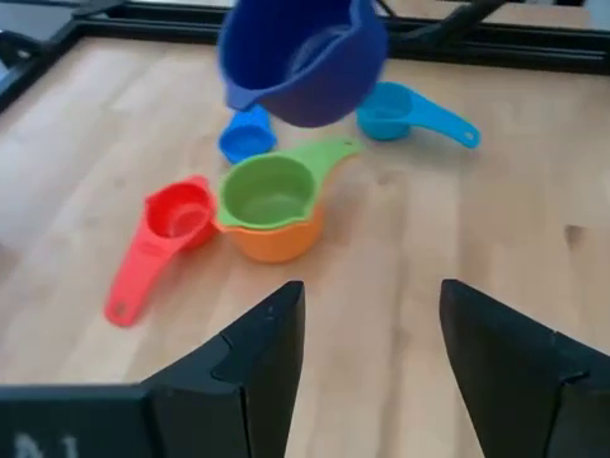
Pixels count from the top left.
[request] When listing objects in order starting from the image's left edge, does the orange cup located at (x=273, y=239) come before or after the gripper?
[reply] before
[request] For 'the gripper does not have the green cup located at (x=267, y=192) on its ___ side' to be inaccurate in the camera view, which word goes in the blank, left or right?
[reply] left
